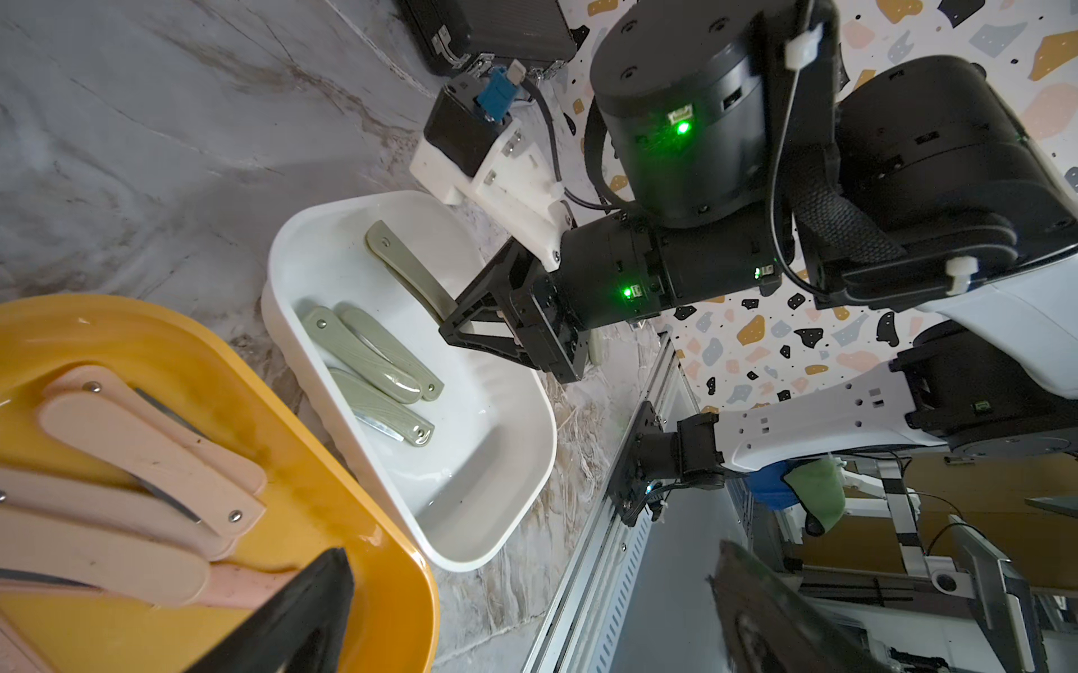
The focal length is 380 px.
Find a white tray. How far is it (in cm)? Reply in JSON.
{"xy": [458, 489], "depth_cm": 32.8}
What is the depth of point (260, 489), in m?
0.216
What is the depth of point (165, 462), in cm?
18.4
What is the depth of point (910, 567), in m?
0.667
